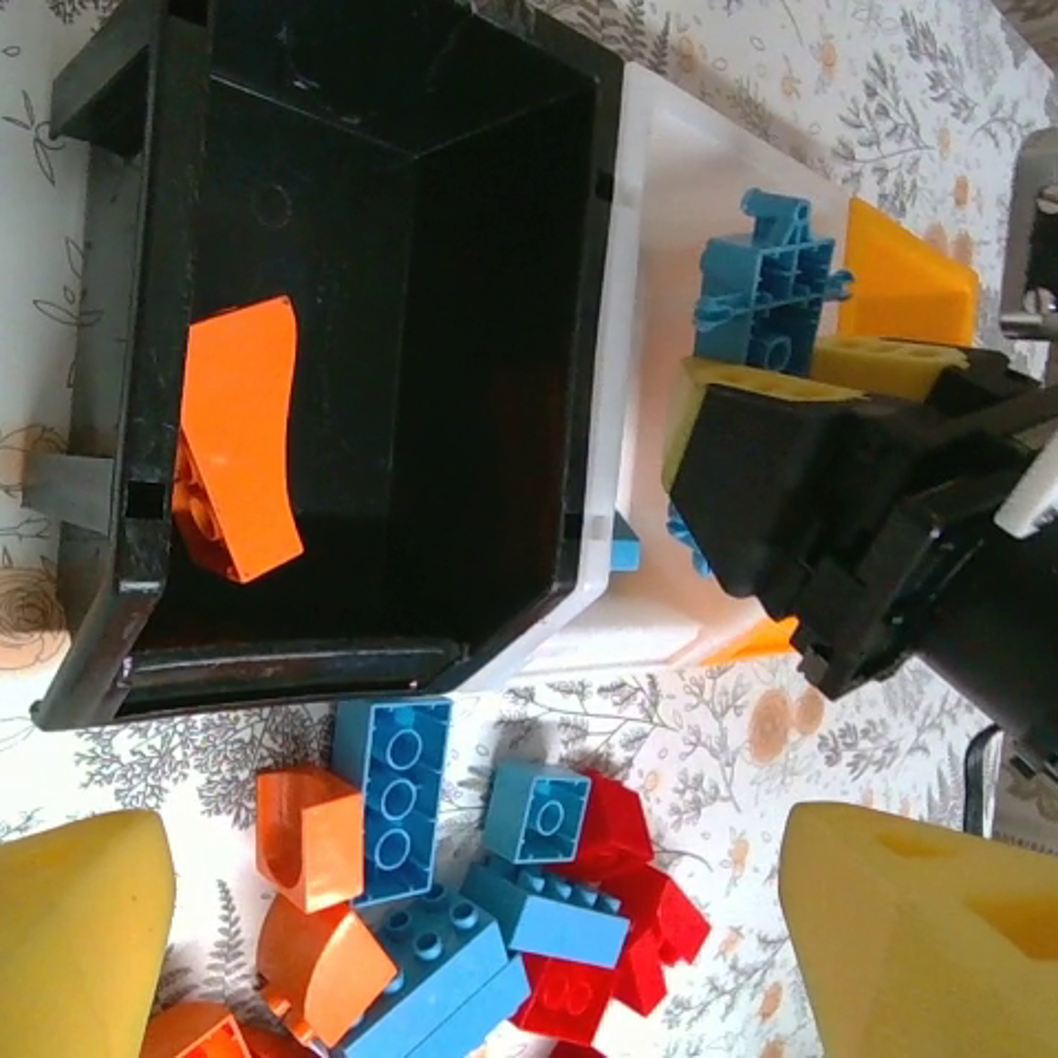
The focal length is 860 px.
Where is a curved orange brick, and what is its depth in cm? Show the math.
Position in the image: (325, 968)
Edges: (267, 917), (364, 1013)
Span in pixels = sqrt((364 - 267)^2 + (1013 - 917)^2) = 136 px
Real span: about 4.0 cm
Depth = focal length * real span / span in pixels = 860 * 4.0 / 136 = 25.3 cm
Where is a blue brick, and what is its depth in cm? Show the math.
Position in the image: (554, 915)
Edges: (530, 953), (556, 876)
Span in pixels = sqrt((556 - 530)^2 + (953 - 876)^2) = 81 px
Real span: about 2.8 cm
Depth = focal length * real span / span in pixels = 860 * 2.8 / 81 = 29.7 cm
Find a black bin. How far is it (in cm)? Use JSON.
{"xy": [389, 164], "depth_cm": 26.7}
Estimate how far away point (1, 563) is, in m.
0.211
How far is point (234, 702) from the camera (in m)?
0.218
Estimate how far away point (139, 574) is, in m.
0.155
